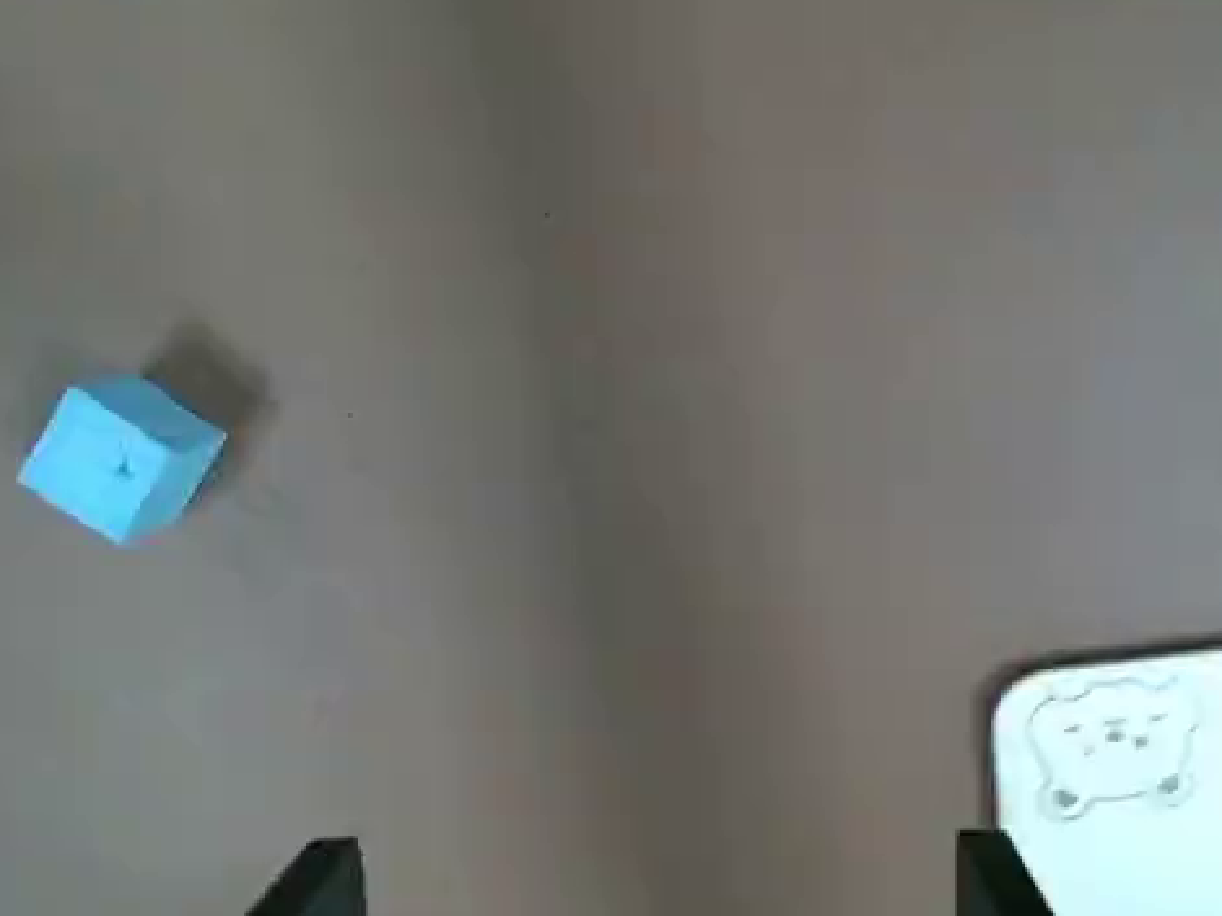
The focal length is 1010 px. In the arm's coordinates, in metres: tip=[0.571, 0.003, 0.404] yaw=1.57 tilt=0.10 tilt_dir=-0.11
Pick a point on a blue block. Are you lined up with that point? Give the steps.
Blue block: pixel (118, 458)
Spot straight below the gripper: (719, 432)
Error right in the picture ≈ -0.296 m
Error up in the picture ≈ -0.002 m
Picture right, in the arm's axes = (cos(yaw), sin(yaw)) = (cos(1.57), sin(1.57)) = (0.001, 1.000)
Picture up, in the arm's axes = (-sin(yaw), cos(yaw)) = (-1.000, 0.001)
Move = error right · picture right + error up · picture up = -0.296 · (0.001, 1.000) + (-0.002) · (-1.000, 0.001) = (0.002, -0.296) m
Goal = tip + move = (0.571, 0.003) + (0.002, -0.296) = (0.573, -0.293) m
Length of the move = √(0.002² + (-0.296)²) = 0.296 m
Lined up (within 0.02 m)? 0.296 ≥ 0.02, so no
